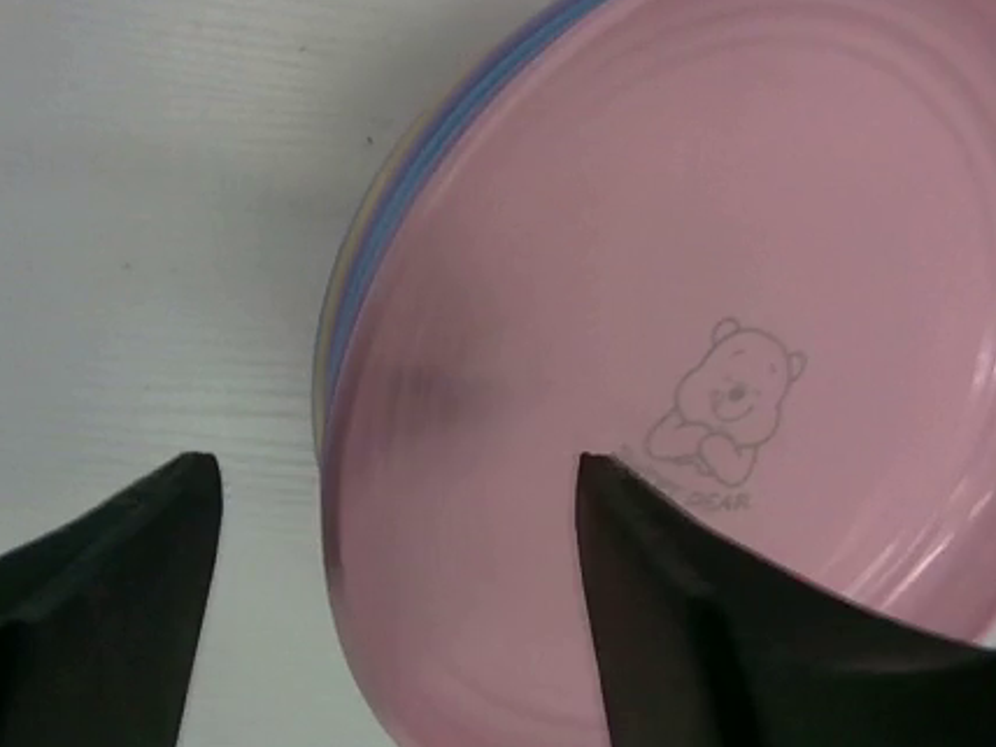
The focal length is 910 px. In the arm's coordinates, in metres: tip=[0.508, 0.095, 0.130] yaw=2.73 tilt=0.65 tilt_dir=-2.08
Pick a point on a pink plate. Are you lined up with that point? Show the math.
Pink plate: at (792, 240)
Spot straight below the gripper: (381, 332)
Gap right in the picture ≈ 0.100 m
Gap up in the picture ≈ 0.029 m
Picture right, in the arm's axes = (cos(yaw), sin(yaw)) = (cos(2.73), sin(2.73)) = (-0.916, 0.400)
Picture up, in the arm's axes = (-sin(yaw), cos(yaw)) = (-0.400, -0.916)
Move = gap right · picture right + gap up · picture up = 0.100 · (-0.916, 0.400) + 0.029 · (-0.400, -0.916) = (-0.103, 0.013) m
New position = tip + move = (0.508, 0.095) + (-0.103, 0.013) = (0.405, 0.108) m
Distance to move = √((-0.103)² + 0.013²) = 0.104 m
Lined up (within 0.02 m)? 0.104 ≥ 0.02, so no
